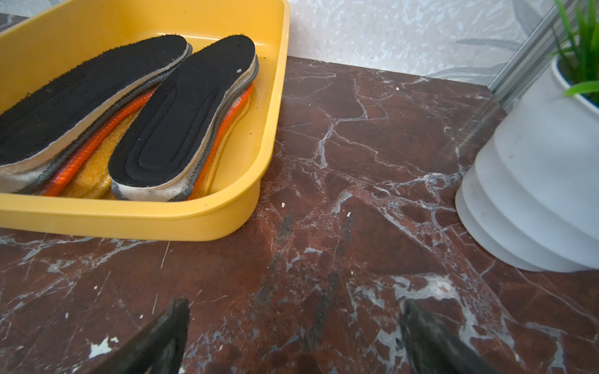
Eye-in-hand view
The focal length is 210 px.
<question>As seen by the hand camera, should the hand move up or down to line up on the white potted plant?</question>
<answer>Up in the wrist-cam view.</answer>
<question>In this wrist-cam shot, should you move up or down to point straight at the black insole at column 159, row 146?</question>
<answer>Move the hand up.</answer>
<question>State whether the white potted plant appears left or right of the gripper.</question>
<answer>The white potted plant? right.</answer>
<question>What is the lateral distance, with direction, from the gripper tips to the black insole at column 159, row 146? (in centimetres)</question>
<answer>Estimate: 11.1 cm left.</answer>
